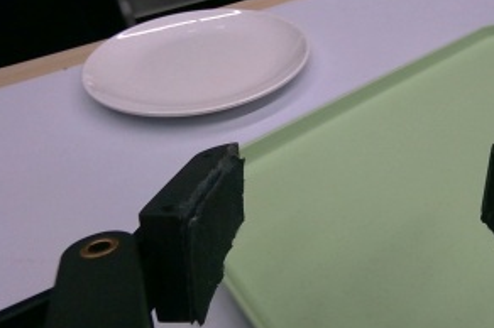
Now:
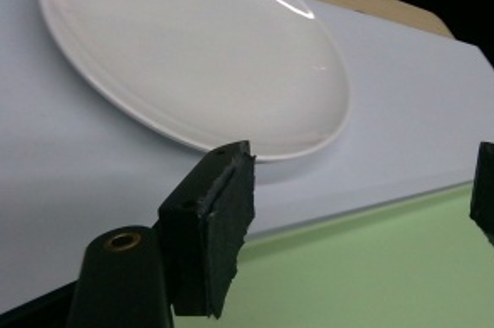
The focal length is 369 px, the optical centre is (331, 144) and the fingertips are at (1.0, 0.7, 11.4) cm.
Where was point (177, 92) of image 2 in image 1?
[186, 98]
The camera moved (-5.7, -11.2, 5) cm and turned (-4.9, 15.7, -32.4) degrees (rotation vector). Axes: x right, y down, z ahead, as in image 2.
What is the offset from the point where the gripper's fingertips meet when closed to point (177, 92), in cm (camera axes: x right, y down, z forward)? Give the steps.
Same point in image 1: (186, 98)
Lens distortion: small
Without the rotation = (186, 98) rotated by (4.9, -15.7, 32.4) degrees = (121, -57)
Parallax in y = -57 - 92 = -149 px
Pixels from centre = -57 - 144 = -201 px
Depth = (focal length × move down - pixels from centre × move ahead) / parallax = (369 × (-11.2) - (-201) × 5) / (-149) = (-4132.8 - (-1005)) / (-149) = -3127.8 / (-149) = 21.0 cm
Right of the camera = (x - centre x) × depth / focal length = (177 - 331) × 21.0 / 369 = -8.8 cm
Down from the camera = (y - centre y) × depth / focal length = (92 - 144) × 21.0 / 369 = -3.0 cm
From the fingertips = (right, down, depth) - fingertips = (-8.8, -3.0, 21.0) - (1.0, 0.7, 11.4) = (-9.8, -3.7, 9.6) cm
Is that point where the fingertips would close? no
